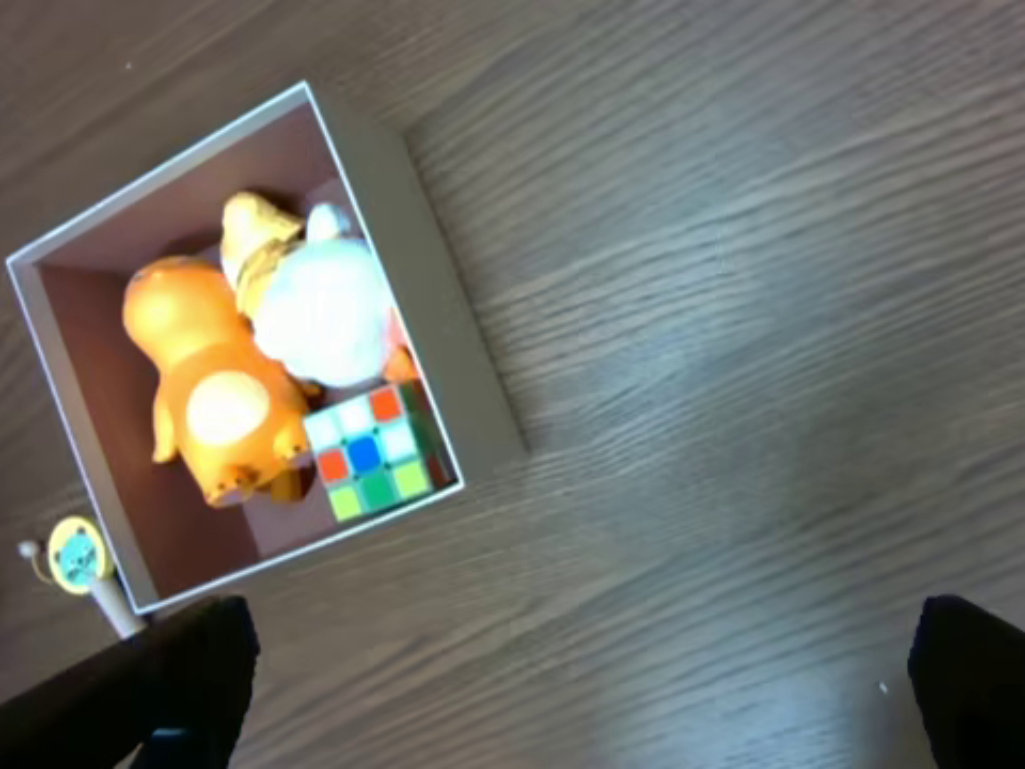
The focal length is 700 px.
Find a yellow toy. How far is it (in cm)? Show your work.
Position in the image: (229, 406)
Opposite edges: (192, 259), (245, 499)
Apparent span = sqrt((245 - 192)^2 + (499 - 259)^2) = 246 px
True span: about 13.5 cm
Depth = focal length * true span / apparent span = 700 * 13.5 / 246 = 38.4 cm
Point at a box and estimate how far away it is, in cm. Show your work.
Position in the image: (306, 152)
Opposite edges: (61, 412), (451, 261)
Apparent span = sqrt((451 - 61)^2 + (412 - 261)^2) = 418 px
True span: about 21.4 cm
Depth = focal length * true span / apparent span = 700 * 21.4 / 418 = 35.8 cm
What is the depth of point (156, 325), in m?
0.36
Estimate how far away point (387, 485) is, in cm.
34.0
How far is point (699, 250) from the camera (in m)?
0.36
